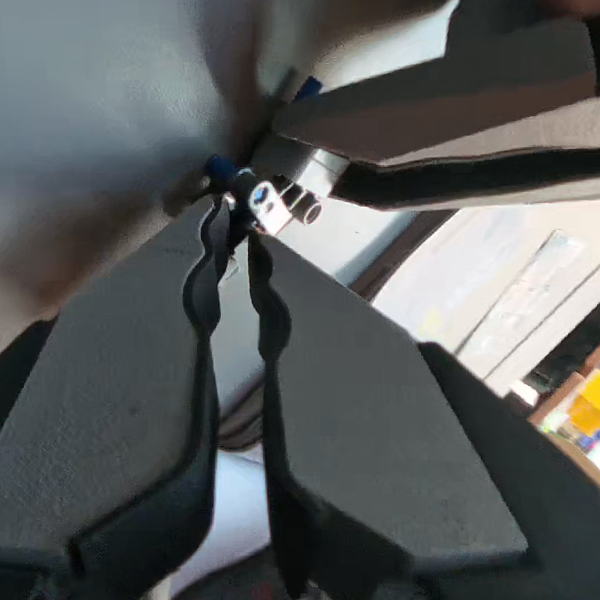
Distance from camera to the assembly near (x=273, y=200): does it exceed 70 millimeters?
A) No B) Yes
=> B) Yes
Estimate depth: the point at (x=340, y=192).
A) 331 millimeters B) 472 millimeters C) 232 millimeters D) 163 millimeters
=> D) 163 millimeters
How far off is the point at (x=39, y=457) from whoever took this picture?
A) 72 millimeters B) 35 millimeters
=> A) 72 millimeters
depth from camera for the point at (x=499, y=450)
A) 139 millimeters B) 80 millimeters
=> B) 80 millimeters
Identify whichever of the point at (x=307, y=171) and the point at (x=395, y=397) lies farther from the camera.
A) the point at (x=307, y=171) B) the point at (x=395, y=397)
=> A) the point at (x=307, y=171)
